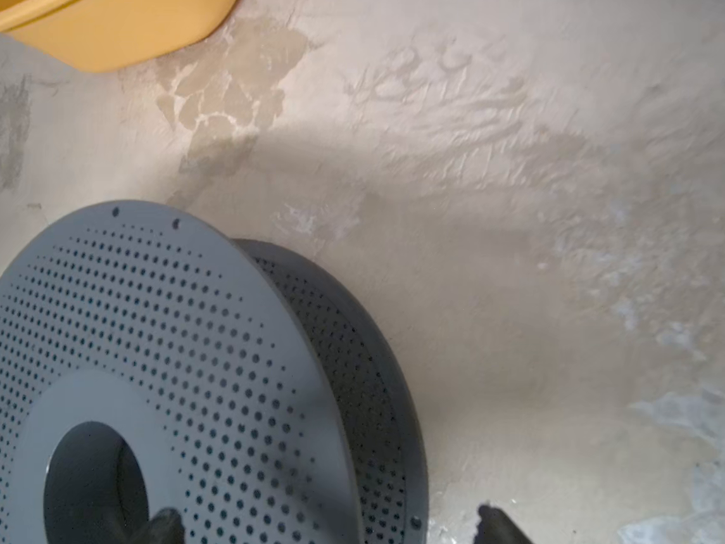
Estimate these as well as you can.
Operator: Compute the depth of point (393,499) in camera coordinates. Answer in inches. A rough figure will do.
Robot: about 6 in
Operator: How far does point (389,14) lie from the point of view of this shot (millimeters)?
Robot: about 192 mm
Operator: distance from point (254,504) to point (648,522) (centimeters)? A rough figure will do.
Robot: about 12 cm
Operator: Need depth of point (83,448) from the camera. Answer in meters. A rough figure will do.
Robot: about 0.15 m
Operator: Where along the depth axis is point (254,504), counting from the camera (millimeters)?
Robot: about 109 mm
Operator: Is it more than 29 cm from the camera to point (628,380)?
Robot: no
